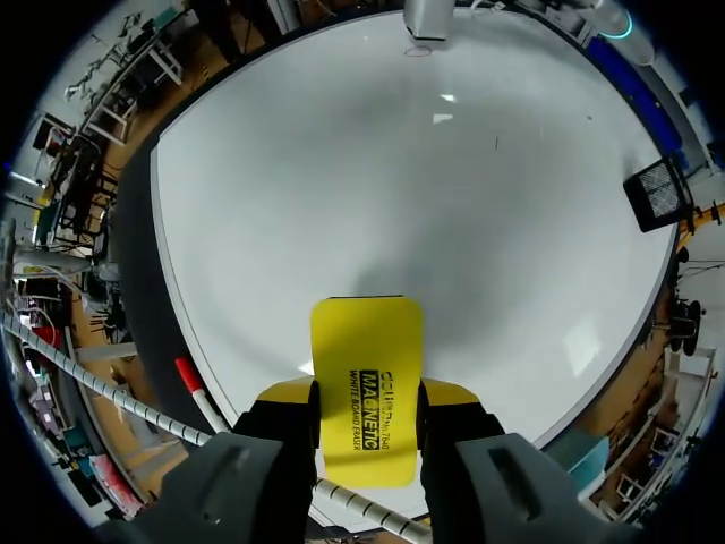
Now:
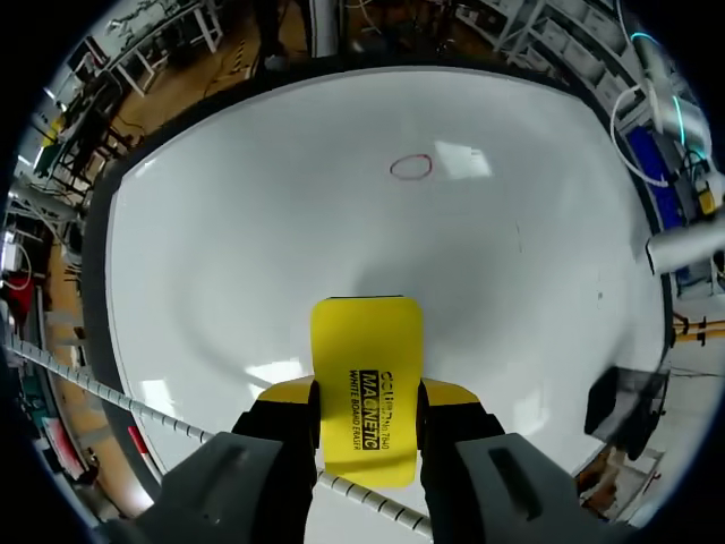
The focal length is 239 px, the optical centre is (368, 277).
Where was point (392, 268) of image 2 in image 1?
[431, 91]
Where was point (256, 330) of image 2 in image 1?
[341, 143]
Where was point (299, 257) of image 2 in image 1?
[363, 96]
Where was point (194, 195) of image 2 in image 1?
[253, 99]
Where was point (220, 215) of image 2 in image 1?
[285, 98]
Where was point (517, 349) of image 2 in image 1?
[544, 135]
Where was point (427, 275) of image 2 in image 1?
[456, 93]
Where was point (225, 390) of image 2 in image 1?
[316, 205]
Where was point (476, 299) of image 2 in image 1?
[496, 104]
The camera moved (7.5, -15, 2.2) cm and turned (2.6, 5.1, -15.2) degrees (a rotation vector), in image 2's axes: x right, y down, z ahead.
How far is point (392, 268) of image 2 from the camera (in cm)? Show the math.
In image 1: (431, 91)
Lens distortion: too large to triangulate
Depth by eye ≈ 17.3 cm
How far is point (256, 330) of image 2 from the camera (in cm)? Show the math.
In image 1: (341, 143)
Lens distortion: too large to triangulate
Depth by eye ≈ 16.3 cm
